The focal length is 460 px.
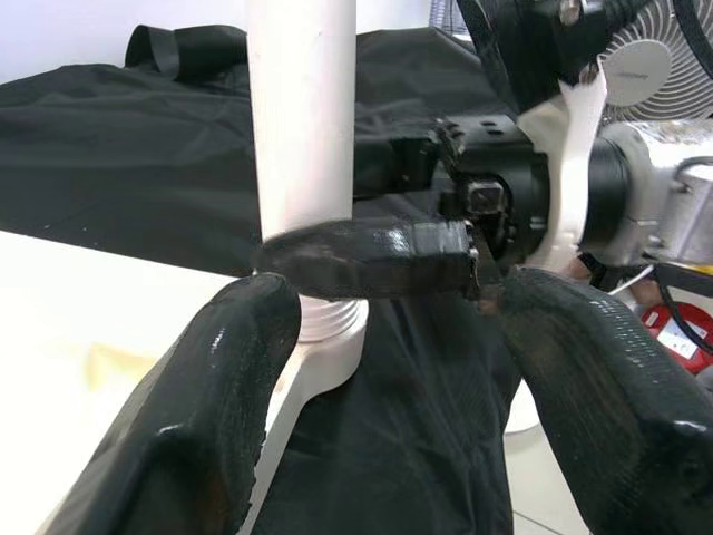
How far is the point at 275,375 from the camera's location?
8.8 cm

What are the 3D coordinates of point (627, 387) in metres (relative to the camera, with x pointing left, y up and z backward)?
(-0.035, -0.016, -0.060)

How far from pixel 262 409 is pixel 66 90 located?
0.541 m

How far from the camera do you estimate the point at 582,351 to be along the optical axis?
6.9 centimetres

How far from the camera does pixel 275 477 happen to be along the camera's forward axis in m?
0.170

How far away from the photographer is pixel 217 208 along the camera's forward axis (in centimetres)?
30.5

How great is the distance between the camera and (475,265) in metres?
0.145

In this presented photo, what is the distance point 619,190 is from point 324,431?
14.9 centimetres

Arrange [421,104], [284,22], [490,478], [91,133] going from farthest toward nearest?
[421,104], [91,133], [490,478], [284,22]

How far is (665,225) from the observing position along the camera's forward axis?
0.175 m

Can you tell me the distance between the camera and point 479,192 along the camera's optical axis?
156 mm

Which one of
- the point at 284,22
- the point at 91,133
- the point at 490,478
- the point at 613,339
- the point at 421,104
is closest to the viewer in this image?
the point at 613,339

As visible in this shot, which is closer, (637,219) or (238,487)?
(238,487)

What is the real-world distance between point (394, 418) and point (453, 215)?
8.7cm

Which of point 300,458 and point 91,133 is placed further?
point 91,133

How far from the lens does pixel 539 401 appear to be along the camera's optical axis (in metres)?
0.083

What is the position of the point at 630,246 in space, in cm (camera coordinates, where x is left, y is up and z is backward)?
(-10.7, 0.8, -18.0)

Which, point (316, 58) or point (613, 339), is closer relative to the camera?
point (613, 339)

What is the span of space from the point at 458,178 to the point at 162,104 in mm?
389

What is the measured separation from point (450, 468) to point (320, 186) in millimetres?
117

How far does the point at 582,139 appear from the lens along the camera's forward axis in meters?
0.147

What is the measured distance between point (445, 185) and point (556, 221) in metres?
0.044

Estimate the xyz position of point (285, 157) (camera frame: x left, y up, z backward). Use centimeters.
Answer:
(2.4, 3.5, -14.8)
